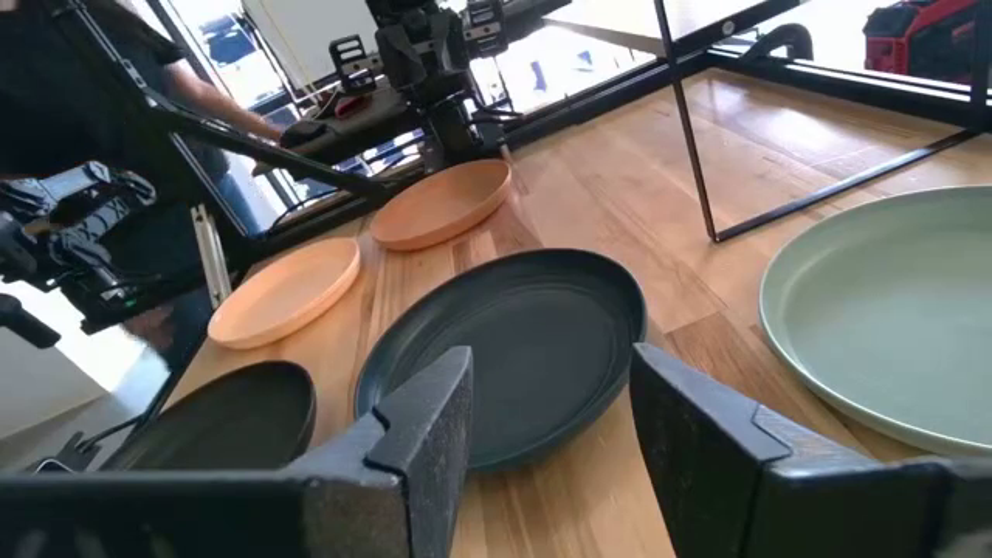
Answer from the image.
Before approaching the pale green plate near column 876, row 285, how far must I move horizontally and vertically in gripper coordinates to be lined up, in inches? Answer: 8 in to the right and 2 in down.
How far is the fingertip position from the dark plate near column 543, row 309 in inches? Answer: 10 in.
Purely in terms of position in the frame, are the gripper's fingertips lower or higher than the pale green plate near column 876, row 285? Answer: Lower.
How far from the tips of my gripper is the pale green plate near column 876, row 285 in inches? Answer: 10 in.
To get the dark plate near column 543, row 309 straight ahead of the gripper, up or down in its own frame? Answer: Down.
